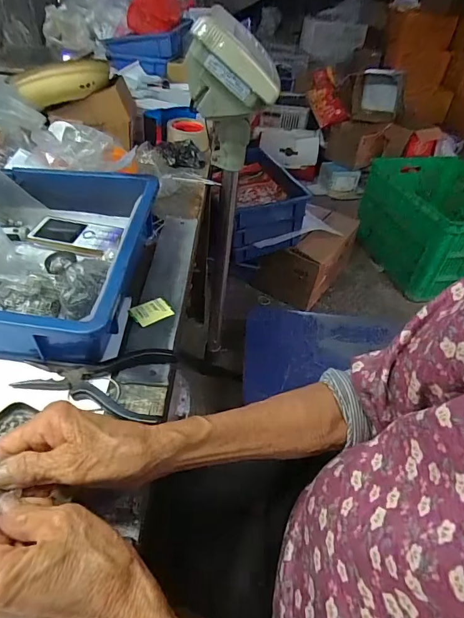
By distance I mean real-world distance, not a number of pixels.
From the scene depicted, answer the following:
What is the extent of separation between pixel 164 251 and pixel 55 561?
44.7 cm

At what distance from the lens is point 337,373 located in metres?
0.37

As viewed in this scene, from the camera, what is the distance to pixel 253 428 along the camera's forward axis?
321mm

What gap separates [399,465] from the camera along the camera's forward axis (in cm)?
26.3

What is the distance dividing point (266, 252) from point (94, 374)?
109.5cm

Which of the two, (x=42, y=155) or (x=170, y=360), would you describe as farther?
(x=42, y=155)

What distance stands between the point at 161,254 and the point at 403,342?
0.38 m

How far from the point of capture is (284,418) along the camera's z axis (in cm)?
33.4

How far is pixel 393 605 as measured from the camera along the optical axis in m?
0.22

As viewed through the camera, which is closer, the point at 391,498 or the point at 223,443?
the point at 391,498

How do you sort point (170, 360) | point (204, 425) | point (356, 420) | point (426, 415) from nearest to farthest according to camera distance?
point (426, 415), point (204, 425), point (356, 420), point (170, 360)

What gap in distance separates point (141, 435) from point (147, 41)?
174.3cm

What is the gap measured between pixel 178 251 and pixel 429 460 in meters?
0.45

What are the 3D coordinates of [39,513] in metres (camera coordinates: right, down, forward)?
(-0.112, 0.119, 0.232)

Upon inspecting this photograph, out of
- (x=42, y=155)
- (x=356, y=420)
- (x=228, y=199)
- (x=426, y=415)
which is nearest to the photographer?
(x=426, y=415)

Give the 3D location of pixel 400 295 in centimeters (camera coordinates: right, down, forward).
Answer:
(72.8, -5.8, 174.2)

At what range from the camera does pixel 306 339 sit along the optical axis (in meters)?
1.25

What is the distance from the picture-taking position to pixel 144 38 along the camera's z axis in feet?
5.07

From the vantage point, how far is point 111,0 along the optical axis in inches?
71.31

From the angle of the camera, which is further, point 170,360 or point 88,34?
point 88,34

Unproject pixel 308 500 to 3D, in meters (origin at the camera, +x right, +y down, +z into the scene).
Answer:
(0.059, 0.149, 0.316)

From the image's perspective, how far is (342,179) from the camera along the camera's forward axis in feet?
8.26

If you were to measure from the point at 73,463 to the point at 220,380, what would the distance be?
3.485ft
